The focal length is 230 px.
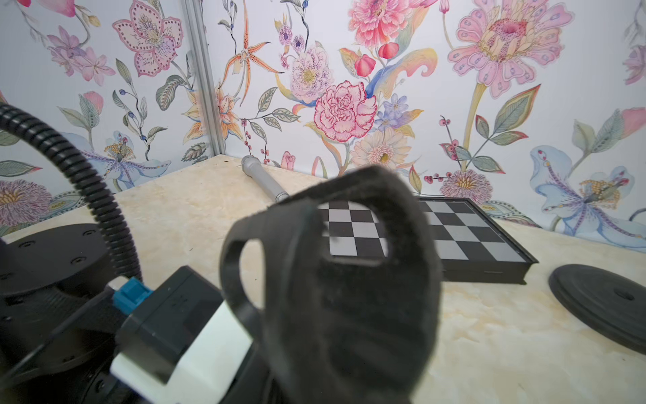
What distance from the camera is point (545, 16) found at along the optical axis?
0.343 metres

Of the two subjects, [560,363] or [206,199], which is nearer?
[560,363]

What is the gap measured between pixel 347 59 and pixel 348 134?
0.486 feet

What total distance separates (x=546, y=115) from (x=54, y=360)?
618 mm

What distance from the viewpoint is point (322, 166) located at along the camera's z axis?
606 millimetres

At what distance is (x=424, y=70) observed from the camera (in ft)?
1.422

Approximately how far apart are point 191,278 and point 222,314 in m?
0.026

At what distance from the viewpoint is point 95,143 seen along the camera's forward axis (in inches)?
19.43

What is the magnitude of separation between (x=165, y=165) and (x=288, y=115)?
0.364 metres

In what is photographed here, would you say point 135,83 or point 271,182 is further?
point 135,83

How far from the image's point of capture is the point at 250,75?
605mm

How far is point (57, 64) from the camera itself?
42.5cm

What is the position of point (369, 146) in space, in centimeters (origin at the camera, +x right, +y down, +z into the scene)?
(12.6, -10.4, 53.3)

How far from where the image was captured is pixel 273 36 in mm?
539

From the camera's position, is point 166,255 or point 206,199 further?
point 206,199

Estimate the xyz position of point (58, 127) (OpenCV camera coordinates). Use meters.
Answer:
(-0.504, -0.120, 0.443)

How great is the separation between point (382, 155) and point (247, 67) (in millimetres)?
411

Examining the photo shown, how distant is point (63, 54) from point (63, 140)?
0.540m

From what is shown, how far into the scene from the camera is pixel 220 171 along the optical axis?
0.604 metres

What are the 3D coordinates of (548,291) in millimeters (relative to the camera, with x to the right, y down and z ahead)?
(312, 122, 302)

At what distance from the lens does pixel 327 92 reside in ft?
1.741

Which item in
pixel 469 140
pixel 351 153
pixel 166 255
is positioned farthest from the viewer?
pixel 351 153

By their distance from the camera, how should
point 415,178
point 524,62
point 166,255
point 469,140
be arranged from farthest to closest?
1. point 415,178
2. point 469,140
3. point 524,62
4. point 166,255
